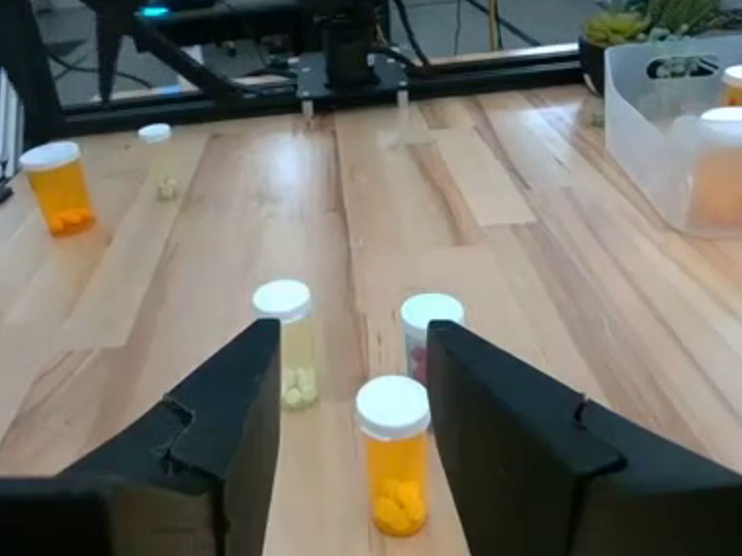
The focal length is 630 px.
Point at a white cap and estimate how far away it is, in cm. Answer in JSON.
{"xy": [394, 414], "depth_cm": 22.2}
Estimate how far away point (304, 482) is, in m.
0.267
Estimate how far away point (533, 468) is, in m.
0.069
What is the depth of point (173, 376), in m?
0.337
